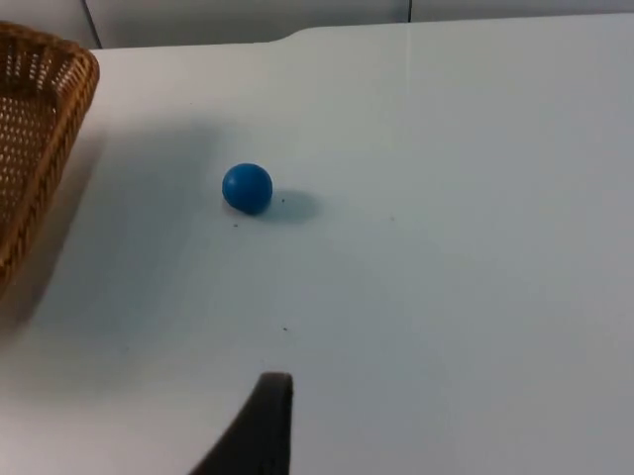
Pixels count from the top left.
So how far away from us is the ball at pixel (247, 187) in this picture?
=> about 20 inches
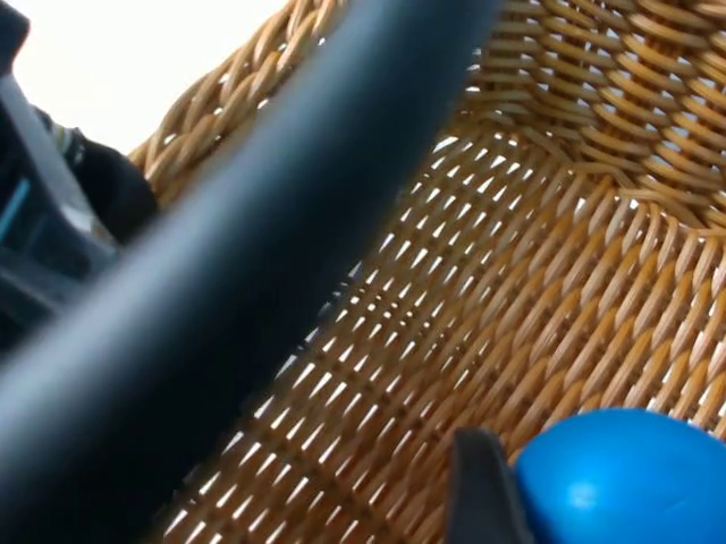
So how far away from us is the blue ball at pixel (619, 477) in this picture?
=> about 4 inches
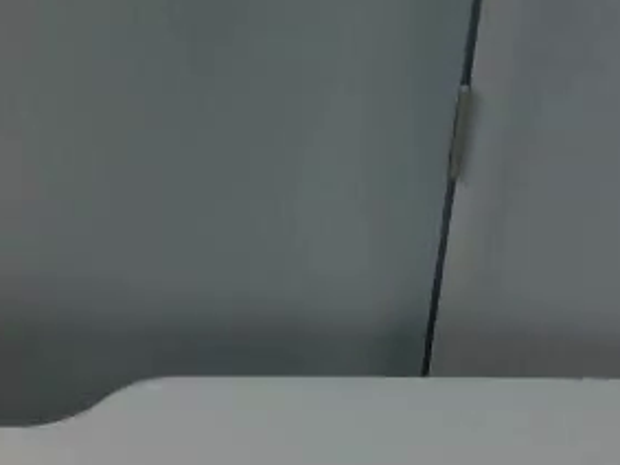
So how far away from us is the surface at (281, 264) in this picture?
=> about 24 inches
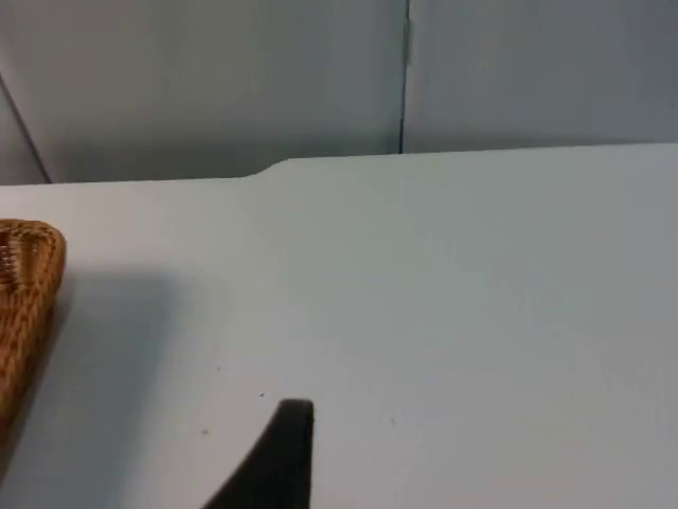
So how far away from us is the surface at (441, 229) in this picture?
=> about 24 inches
